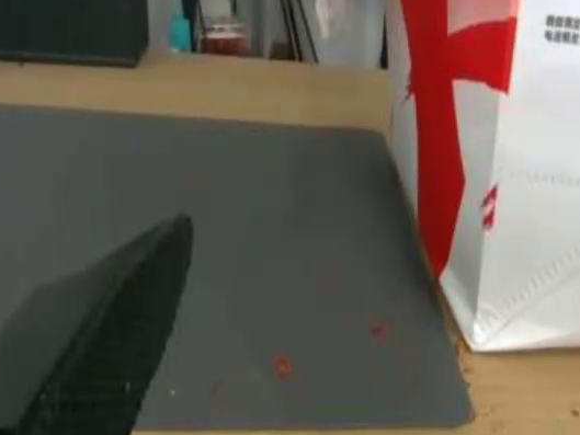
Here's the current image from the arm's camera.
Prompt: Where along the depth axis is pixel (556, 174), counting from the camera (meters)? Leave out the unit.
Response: 0.282

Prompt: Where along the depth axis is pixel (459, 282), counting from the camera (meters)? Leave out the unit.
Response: 0.328

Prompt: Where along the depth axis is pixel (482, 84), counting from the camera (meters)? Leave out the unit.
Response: 0.285

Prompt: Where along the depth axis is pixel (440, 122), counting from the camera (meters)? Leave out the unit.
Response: 0.321

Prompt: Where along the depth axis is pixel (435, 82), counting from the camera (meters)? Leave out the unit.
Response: 0.318

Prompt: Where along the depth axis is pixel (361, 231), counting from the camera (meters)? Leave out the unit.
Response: 0.442

